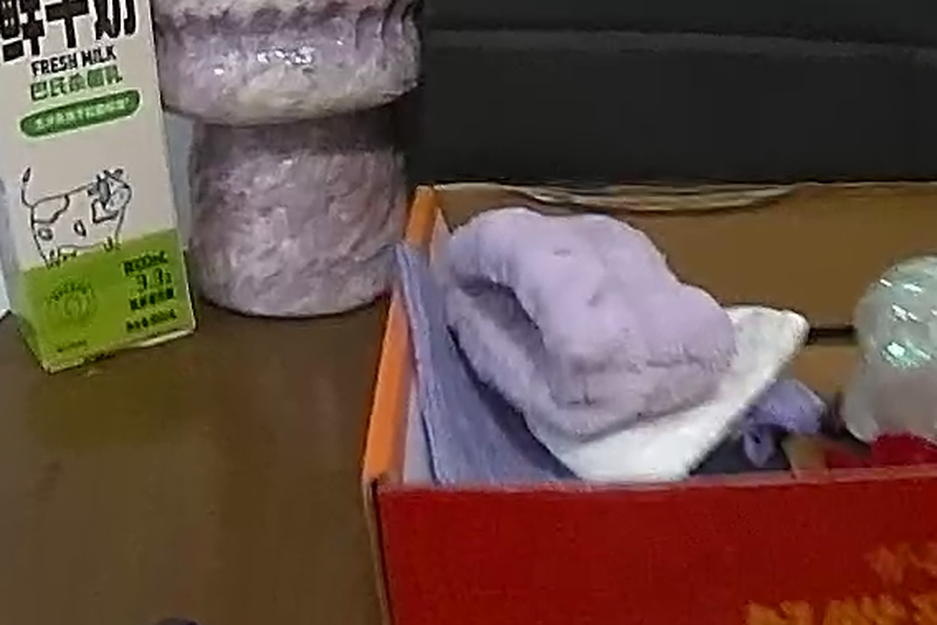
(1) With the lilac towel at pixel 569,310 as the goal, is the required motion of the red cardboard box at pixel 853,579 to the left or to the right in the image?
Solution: left
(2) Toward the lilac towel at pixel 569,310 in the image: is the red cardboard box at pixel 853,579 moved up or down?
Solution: up
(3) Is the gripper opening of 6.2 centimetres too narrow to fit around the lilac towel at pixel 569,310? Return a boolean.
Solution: True
